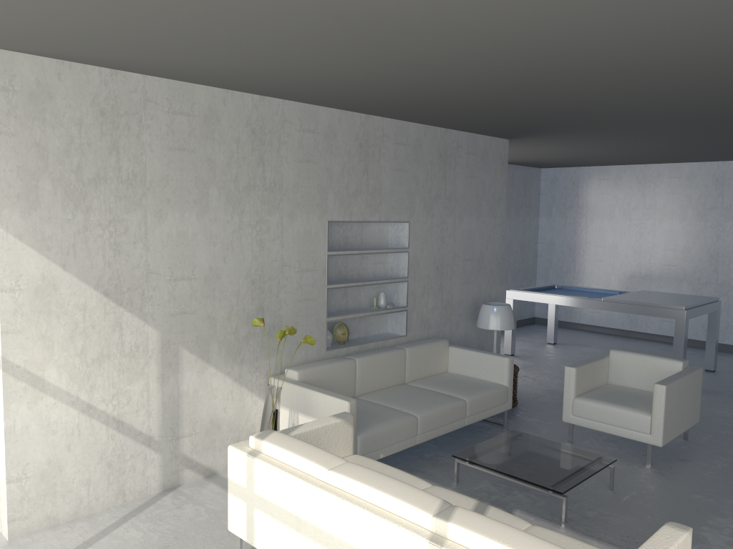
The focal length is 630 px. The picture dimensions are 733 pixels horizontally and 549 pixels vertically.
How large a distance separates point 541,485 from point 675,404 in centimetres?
150

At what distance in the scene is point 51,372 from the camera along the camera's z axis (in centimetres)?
339

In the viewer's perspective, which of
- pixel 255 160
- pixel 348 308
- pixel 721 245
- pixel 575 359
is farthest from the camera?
pixel 721 245

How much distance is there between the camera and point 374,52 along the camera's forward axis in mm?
3027

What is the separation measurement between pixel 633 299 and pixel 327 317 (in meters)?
3.87

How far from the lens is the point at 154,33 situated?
2769 mm

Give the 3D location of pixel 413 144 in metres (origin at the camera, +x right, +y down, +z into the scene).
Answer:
(0.39, -1.10, 5.33)

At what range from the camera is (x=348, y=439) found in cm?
359

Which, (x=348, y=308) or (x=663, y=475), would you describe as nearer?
(x=663, y=475)

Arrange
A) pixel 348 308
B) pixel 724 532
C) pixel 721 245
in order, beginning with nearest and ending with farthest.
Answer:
pixel 724 532, pixel 348 308, pixel 721 245

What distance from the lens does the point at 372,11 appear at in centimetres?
242

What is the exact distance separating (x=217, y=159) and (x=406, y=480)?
226cm

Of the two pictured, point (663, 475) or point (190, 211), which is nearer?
point (190, 211)

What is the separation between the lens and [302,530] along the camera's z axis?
8.95 ft

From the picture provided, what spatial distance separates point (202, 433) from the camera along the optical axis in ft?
13.4

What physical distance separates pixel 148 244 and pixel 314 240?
4.22ft

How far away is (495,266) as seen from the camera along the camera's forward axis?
638 cm

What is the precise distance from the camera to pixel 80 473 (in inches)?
140

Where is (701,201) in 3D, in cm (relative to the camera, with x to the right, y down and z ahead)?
(446, -98, 846)

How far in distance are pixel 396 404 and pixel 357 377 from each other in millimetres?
384

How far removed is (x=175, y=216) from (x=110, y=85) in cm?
82

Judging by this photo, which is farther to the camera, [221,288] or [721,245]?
[721,245]

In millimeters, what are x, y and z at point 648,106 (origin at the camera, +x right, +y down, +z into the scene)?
(1924, -1149, 4325)
